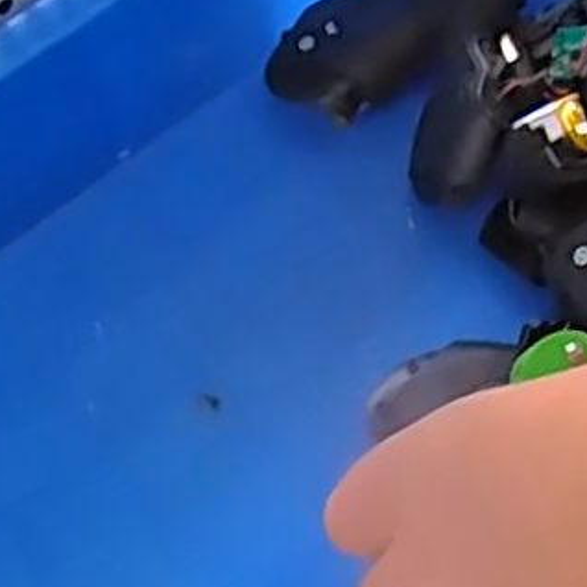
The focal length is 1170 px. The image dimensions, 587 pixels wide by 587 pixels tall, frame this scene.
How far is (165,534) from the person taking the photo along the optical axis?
1.345 feet

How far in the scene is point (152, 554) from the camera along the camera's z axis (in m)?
0.407

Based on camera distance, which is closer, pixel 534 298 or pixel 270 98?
pixel 534 298

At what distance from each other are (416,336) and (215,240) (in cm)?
8.5

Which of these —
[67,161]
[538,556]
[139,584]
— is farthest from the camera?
[67,161]

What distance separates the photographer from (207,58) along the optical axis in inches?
17.97

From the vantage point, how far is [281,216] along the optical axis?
0.454 metres

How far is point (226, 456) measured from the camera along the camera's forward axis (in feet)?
1.373

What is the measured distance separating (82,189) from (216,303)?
0.234 ft

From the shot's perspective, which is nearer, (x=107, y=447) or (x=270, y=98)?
(x=107, y=447)

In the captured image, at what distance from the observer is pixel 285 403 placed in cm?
42.4

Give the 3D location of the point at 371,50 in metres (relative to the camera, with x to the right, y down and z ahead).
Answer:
(0.030, -0.090, 0.452)

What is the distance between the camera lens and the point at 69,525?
0.410 metres

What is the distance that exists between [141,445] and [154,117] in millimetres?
128

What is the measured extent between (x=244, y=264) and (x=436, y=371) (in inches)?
3.72

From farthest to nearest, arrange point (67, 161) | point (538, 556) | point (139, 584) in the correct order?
point (67, 161)
point (139, 584)
point (538, 556)

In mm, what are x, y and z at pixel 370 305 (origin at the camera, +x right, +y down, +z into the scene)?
(29, 5, 437)

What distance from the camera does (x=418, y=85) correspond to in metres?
0.464

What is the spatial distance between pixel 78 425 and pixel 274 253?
9.6 centimetres

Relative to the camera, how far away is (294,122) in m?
0.468

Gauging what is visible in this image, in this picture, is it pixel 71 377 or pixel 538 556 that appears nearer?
pixel 538 556

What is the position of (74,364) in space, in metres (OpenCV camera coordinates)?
(-0.079, 0.026, 0.433)
